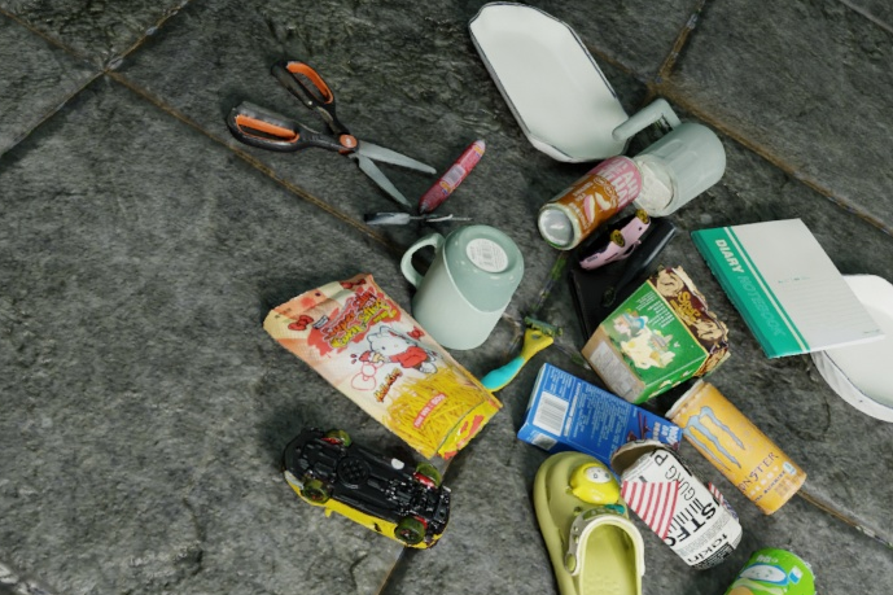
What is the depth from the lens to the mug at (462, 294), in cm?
115.4
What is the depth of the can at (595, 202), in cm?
133.6
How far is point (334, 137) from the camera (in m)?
1.254
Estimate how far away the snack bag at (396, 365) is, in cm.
109.7
